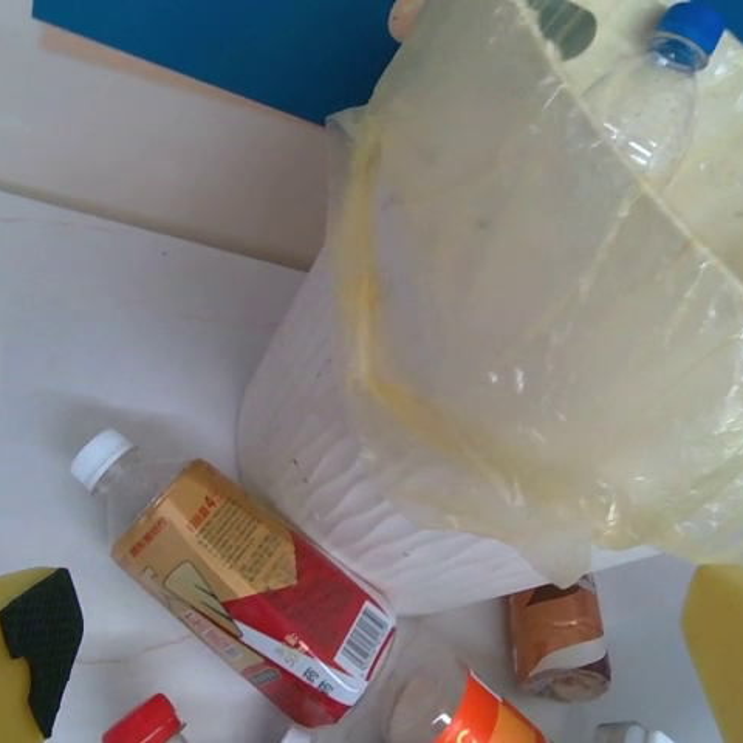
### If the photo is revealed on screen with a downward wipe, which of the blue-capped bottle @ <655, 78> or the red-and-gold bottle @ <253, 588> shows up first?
the blue-capped bottle

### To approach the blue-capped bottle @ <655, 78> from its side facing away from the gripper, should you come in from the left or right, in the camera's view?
right

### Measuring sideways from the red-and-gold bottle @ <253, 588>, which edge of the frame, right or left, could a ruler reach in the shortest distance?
left

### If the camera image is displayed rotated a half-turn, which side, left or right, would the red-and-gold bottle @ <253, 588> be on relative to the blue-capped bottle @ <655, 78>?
right

